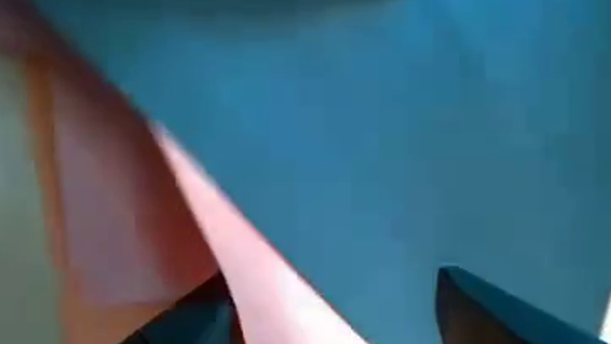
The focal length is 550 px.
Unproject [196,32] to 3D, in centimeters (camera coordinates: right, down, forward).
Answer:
(-2.5, -3.2, 12.8)

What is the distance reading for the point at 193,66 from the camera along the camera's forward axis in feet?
0.412

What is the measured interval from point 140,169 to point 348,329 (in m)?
0.067

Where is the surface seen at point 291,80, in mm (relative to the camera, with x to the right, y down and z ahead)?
(-4, -24, 144)

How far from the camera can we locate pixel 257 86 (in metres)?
0.137

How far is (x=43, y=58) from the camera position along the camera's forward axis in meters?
0.108

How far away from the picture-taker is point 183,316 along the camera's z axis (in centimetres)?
7.7

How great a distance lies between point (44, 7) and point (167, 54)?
0.086 feet

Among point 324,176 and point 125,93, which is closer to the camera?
point 125,93

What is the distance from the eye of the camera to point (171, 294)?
0.116 m

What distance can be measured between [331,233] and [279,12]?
5.9cm

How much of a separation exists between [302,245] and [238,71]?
0.150 feet

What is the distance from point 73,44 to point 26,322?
0.181 feet

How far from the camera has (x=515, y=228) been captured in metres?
0.193

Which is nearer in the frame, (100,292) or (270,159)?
(100,292)

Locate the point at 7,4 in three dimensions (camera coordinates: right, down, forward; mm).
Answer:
(-58, -32, 105)

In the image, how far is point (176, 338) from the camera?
7.0 centimetres

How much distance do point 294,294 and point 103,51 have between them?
0.070m

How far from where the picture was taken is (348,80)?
0.157m

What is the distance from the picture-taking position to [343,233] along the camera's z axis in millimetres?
147
